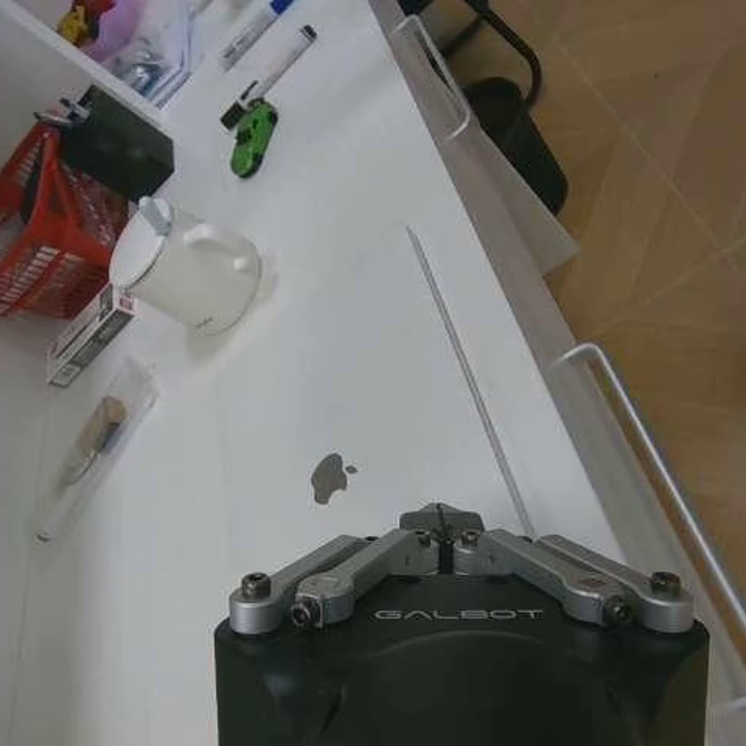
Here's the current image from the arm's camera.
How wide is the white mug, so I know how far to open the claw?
around 4.7 inches
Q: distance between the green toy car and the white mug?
around 7.6 inches
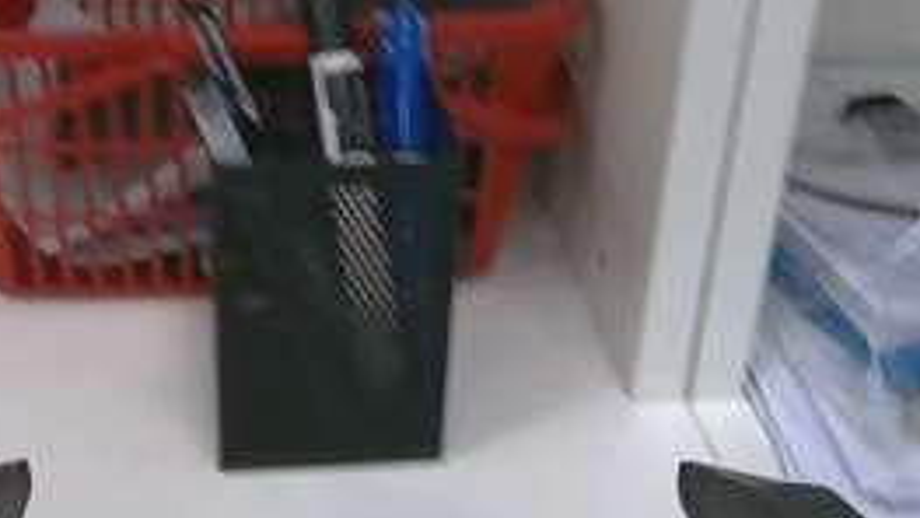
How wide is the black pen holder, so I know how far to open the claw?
around 2.8 inches
